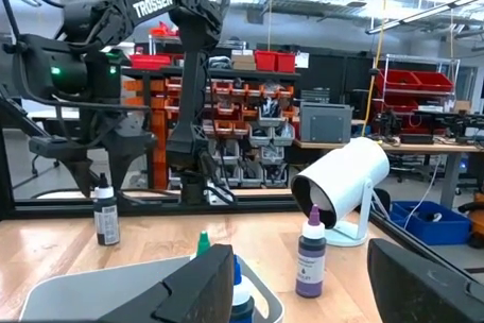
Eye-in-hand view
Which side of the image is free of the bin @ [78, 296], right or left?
Right.
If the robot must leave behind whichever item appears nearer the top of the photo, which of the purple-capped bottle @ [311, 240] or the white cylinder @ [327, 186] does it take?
The purple-capped bottle.
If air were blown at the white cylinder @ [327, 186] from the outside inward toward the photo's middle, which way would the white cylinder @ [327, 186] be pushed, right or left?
Left.
